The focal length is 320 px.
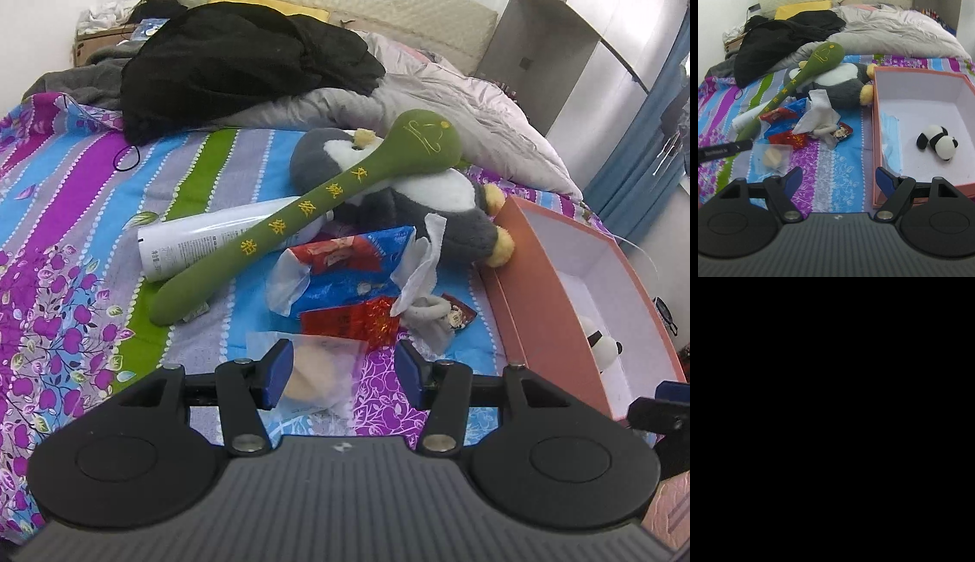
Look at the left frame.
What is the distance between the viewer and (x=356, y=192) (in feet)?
1.171

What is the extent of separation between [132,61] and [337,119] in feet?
1.456

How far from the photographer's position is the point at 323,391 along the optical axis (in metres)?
0.272

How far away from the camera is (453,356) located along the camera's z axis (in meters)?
0.340

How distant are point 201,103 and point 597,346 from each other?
2.365ft

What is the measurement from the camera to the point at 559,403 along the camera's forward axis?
0.069 metres

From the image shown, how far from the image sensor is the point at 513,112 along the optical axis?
3.507 ft

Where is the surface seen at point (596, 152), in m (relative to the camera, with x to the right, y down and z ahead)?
(1.789, -0.842, 1.656)

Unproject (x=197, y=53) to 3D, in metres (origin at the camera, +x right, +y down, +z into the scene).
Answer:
(-0.240, -0.355, 0.398)

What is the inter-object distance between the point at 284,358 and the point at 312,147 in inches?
13.45

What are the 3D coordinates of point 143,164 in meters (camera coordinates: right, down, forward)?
(-0.305, -0.161, 0.401)

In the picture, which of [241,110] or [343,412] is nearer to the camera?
[343,412]

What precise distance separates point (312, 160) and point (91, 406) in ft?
1.192

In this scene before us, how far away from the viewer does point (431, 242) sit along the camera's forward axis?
0.320m

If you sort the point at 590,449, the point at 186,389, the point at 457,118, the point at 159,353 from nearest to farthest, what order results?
1. the point at 590,449
2. the point at 186,389
3. the point at 159,353
4. the point at 457,118

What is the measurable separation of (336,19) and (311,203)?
1633 mm

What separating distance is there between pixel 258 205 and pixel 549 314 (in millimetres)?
350

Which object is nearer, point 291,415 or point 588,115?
point 291,415

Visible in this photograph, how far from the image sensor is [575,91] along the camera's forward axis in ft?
4.293

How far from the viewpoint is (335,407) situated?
10.89 inches

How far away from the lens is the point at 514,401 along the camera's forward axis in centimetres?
7.3

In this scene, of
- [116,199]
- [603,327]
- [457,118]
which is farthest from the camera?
[457,118]
